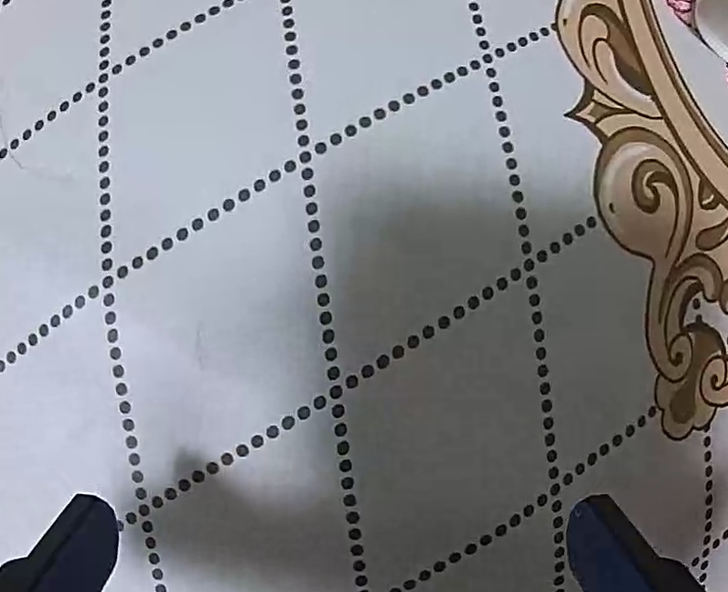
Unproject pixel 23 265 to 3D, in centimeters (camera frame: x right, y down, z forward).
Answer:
(-9.8, -1.0, 14.1)

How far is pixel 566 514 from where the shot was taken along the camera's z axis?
147mm

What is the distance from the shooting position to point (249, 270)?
14.6cm

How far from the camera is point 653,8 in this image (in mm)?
165

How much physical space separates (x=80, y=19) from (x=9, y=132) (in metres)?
0.043

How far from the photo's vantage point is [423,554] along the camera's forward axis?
14.3cm

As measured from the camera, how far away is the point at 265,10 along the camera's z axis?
15.3 cm

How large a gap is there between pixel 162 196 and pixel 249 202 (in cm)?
2.5

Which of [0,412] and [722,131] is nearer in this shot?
[0,412]

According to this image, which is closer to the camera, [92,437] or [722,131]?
[92,437]

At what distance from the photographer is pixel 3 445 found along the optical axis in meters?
0.136

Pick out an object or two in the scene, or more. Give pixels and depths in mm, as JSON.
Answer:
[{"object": "table", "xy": [242, 79], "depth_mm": 150}]

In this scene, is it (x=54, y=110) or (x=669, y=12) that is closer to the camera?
(x=54, y=110)

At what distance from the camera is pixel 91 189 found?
0.474ft

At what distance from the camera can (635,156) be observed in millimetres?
158

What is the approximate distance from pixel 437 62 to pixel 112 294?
114mm

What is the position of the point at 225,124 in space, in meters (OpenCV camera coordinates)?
(-0.038, -0.048, 0.149)

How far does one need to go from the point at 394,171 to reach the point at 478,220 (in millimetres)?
27
